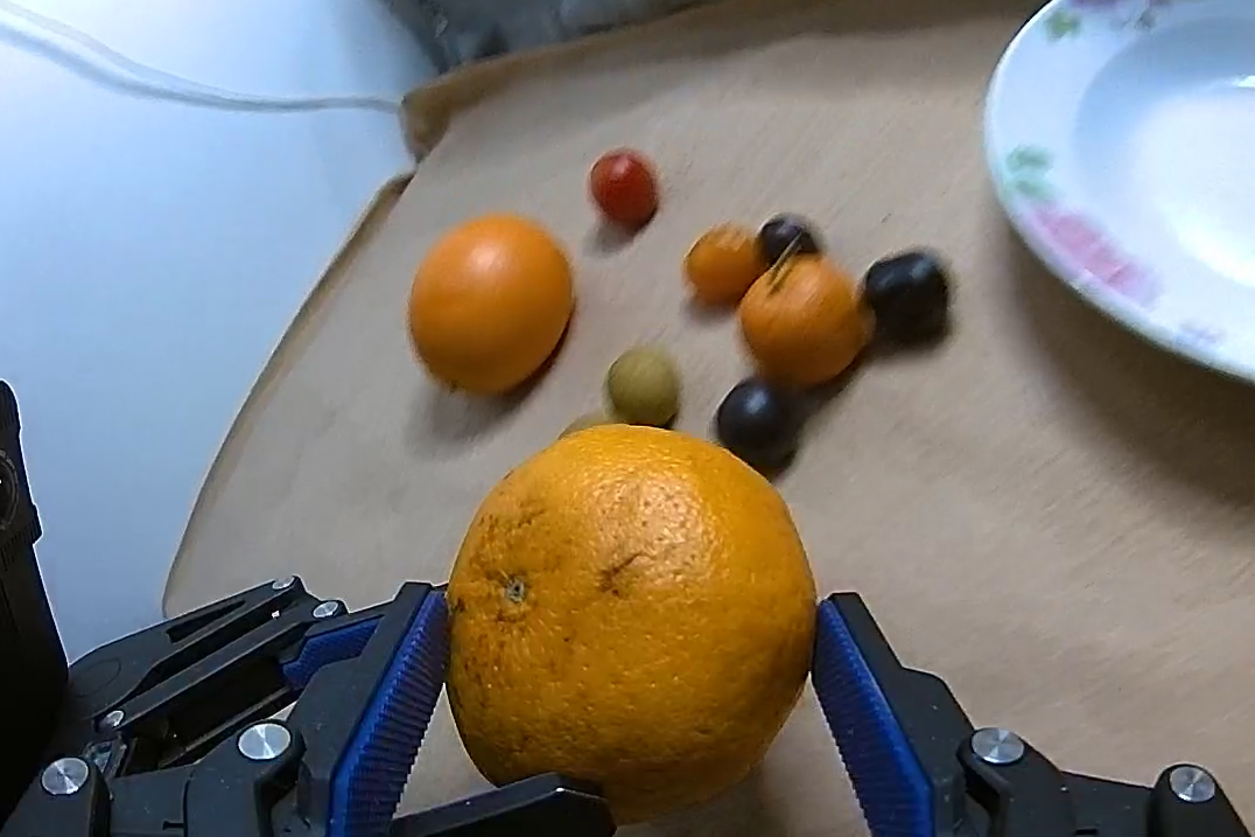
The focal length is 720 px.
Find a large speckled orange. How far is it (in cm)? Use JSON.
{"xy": [632, 600], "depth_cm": 9.8}
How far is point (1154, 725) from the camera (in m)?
0.107
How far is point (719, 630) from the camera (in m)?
0.098
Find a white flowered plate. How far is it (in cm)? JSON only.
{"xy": [1203, 105], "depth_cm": 15.5}
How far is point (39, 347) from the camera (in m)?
0.334
